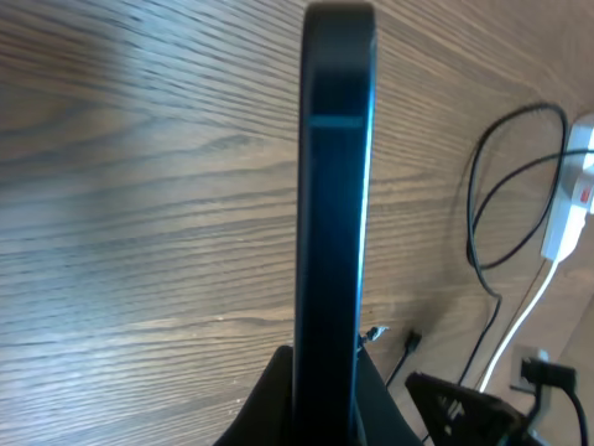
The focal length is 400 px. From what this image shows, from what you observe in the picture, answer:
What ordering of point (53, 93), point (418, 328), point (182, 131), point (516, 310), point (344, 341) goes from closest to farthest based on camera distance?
point (344, 341)
point (53, 93)
point (182, 131)
point (418, 328)
point (516, 310)

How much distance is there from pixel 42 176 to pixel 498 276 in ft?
1.68

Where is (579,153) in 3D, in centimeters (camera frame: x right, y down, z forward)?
(33.4, -8.3, 46.4)

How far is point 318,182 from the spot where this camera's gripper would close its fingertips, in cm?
5.5

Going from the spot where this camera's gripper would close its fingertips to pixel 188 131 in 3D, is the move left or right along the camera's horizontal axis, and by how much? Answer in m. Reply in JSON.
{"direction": "left", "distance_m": 0.057}

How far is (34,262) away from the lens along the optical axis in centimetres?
19.1

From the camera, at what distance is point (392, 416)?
0.06 m

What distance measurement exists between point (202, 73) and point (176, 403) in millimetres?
217

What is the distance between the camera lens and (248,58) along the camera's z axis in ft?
0.69

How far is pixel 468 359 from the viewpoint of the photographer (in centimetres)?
57.2

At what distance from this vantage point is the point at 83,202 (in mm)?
194

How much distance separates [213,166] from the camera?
225 millimetres

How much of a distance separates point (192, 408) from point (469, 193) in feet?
1.00

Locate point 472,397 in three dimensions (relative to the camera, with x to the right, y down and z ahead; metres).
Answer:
(0.160, 0.158, 0.361)

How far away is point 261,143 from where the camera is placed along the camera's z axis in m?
0.24

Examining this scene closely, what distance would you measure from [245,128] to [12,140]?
0.11 metres

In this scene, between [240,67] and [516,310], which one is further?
[516,310]

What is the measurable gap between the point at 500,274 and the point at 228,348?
1.285ft

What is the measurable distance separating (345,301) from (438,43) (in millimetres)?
286

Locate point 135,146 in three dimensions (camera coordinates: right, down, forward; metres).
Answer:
(-0.079, -0.037, 0.197)

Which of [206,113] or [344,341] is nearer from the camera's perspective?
[344,341]

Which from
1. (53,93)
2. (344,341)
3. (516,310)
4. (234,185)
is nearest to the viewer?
(344,341)

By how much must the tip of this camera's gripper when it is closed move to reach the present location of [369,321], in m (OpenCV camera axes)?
(0.068, 0.059, 0.284)

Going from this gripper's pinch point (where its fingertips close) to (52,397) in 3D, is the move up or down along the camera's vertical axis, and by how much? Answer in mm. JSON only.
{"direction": "down", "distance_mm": 62}

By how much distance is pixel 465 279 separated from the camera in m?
0.46

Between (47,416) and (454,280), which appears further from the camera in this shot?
(454,280)

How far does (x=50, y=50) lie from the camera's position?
16.4cm
